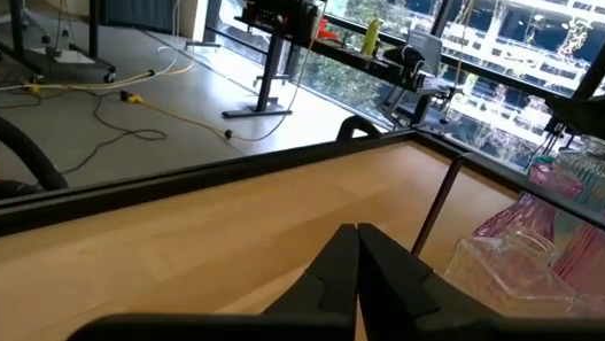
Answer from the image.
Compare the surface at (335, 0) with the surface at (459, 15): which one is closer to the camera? The surface at (459, 15).
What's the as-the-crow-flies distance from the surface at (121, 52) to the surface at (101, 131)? About 1.73 m.
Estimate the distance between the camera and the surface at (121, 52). About 3.61 m.
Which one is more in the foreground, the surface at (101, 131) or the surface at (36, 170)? The surface at (36, 170).
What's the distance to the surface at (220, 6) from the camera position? About 4.25 m.
